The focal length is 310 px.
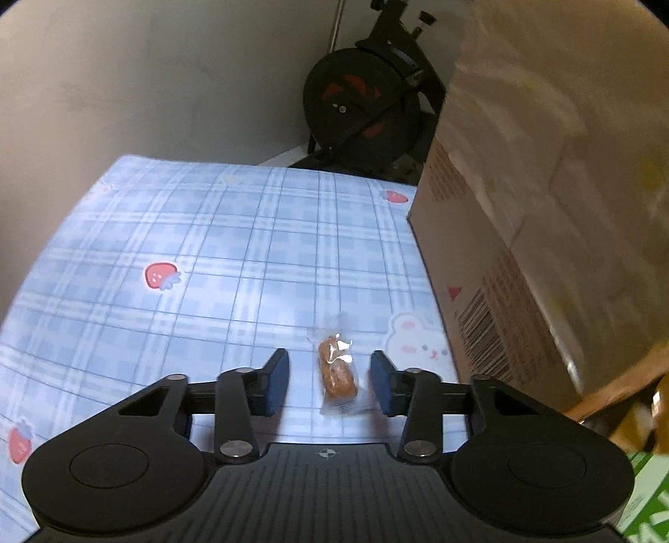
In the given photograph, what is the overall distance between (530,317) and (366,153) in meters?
1.093

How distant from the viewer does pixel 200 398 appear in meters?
0.088

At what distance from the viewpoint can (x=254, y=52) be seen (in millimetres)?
849

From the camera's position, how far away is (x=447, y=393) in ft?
0.299

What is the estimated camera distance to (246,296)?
186 millimetres

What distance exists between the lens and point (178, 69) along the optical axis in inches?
26.65

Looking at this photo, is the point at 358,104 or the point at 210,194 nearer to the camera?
the point at 210,194

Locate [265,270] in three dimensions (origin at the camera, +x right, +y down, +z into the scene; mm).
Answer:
(-44, -9, 202)

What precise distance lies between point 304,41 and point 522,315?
1320 millimetres

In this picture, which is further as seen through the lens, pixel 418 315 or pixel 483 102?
pixel 418 315

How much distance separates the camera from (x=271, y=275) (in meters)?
0.201

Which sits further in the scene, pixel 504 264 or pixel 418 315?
pixel 418 315

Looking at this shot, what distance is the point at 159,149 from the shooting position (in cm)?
80.5

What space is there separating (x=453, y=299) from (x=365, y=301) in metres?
0.056

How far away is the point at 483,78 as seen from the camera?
0.431 ft

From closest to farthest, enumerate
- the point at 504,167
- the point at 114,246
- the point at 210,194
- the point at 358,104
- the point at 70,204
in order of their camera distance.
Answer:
the point at 504,167 < the point at 114,246 < the point at 210,194 < the point at 70,204 < the point at 358,104

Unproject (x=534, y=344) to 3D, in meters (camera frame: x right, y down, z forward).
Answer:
(0.086, 0.025, 0.111)

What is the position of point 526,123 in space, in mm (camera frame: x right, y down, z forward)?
(88, -73, 107)

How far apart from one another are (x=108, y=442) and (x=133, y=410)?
2.3 cm

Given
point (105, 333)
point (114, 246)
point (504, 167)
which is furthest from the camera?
point (114, 246)

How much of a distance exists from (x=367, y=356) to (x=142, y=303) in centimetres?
14.2

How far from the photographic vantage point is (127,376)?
0.139 meters

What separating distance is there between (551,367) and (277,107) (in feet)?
4.261
